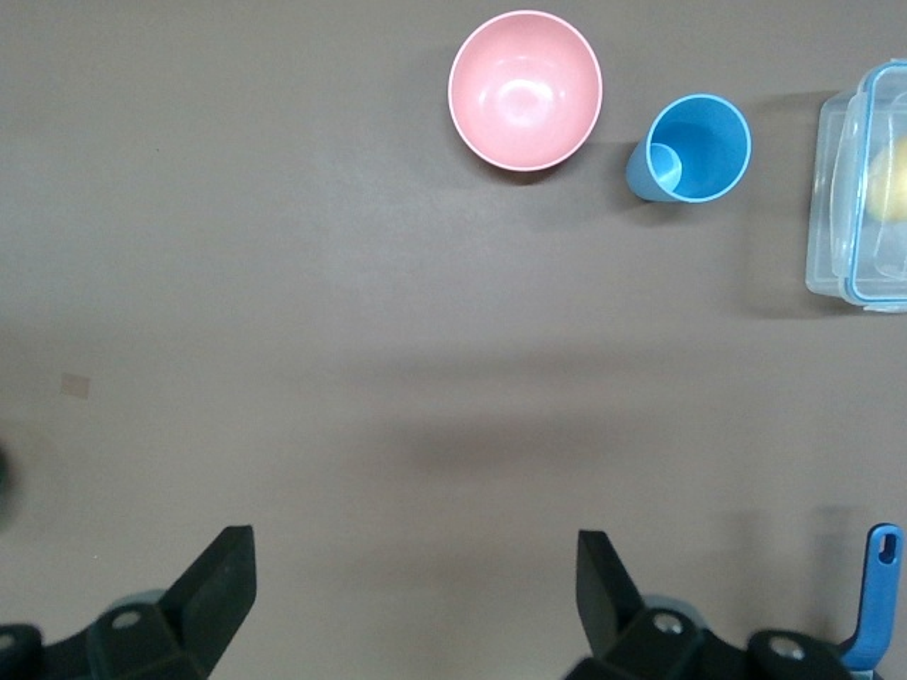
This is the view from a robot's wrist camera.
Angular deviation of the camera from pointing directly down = 7 deg
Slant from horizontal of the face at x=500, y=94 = 16 deg
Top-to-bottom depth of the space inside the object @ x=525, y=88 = 4 cm
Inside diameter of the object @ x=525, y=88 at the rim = 12 cm
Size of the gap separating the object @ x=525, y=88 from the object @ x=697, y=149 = 4 cm
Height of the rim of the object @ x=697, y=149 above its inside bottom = 10 cm
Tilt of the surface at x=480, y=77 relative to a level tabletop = 39 deg
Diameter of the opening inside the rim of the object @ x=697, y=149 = 8 cm
